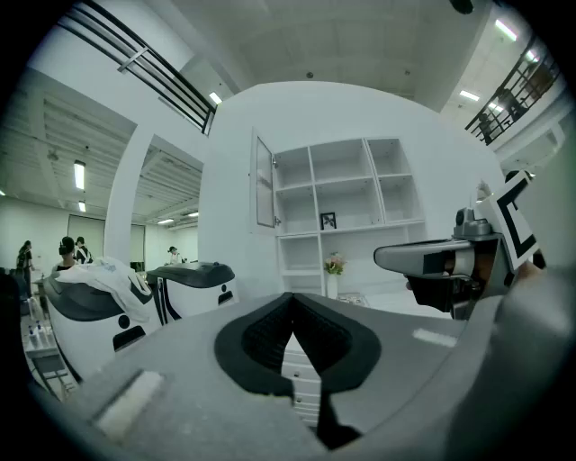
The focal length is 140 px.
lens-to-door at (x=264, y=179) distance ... 77.7 cm
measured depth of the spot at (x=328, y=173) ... 107.9 cm
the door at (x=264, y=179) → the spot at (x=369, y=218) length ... 80.7 cm
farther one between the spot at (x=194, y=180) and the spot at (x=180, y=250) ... the spot at (x=180, y=250)
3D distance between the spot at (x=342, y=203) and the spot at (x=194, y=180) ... 262.2 cm
